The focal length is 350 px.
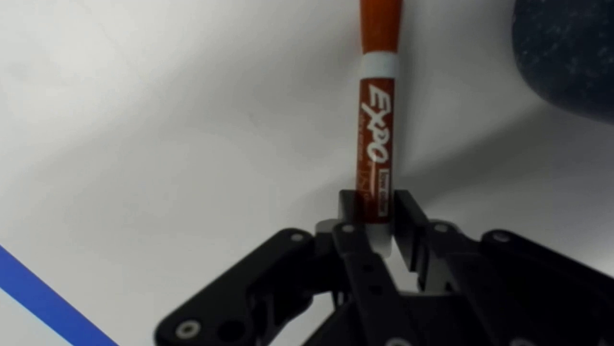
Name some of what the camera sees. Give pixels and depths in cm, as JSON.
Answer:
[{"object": "marker", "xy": [377, 124], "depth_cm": 15.6}, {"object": "cup", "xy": [571, 53], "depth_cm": 12.9}]

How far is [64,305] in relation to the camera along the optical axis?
0.719 feet

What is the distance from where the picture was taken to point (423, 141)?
0.189 metres

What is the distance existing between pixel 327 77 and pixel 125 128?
0.105 meters

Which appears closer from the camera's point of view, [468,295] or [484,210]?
[468,295]

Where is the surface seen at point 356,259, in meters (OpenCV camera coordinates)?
(0.014, 0.024, 0.101)

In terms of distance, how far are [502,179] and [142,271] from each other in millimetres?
217

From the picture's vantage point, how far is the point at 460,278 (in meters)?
0.093

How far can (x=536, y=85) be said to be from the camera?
162 mm

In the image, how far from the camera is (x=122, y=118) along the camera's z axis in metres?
0.177

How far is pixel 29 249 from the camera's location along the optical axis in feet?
0.666

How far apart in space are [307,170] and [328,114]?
0.107ft

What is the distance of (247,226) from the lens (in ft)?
0.668

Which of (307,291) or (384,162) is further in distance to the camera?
(384,162)

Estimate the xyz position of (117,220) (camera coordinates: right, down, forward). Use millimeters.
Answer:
(-108, 26, 198)

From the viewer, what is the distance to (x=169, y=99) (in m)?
0.175

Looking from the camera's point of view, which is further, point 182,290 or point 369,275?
point 182,290

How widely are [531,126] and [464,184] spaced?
4.6 cm
